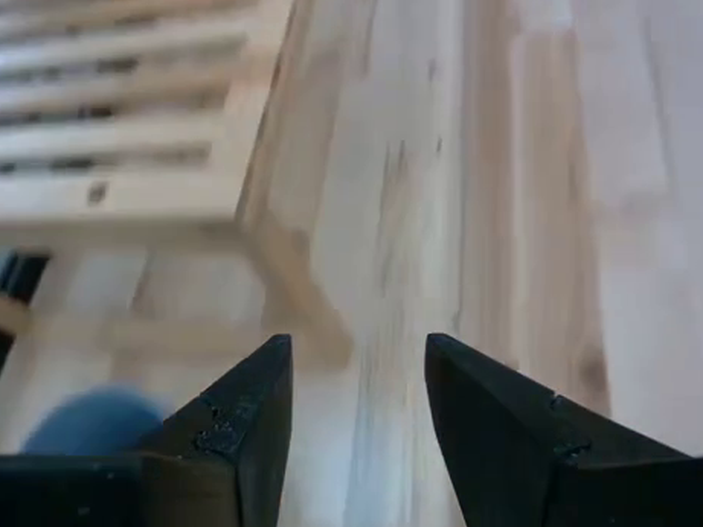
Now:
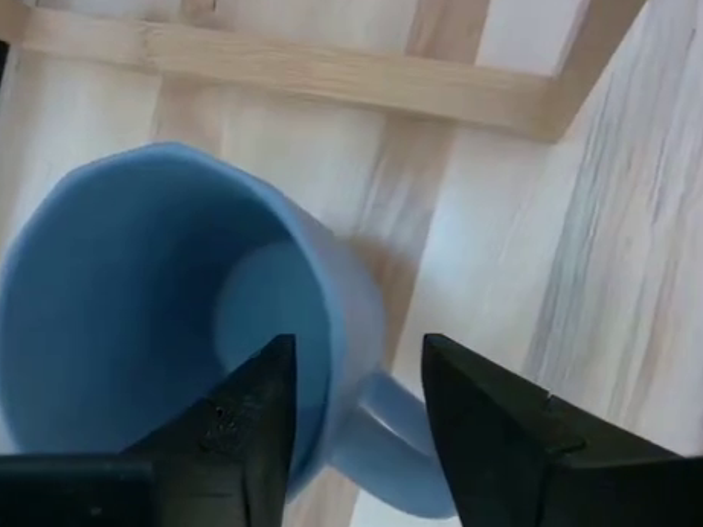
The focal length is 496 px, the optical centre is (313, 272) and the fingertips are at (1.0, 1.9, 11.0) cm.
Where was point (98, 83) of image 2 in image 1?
[73, 357]
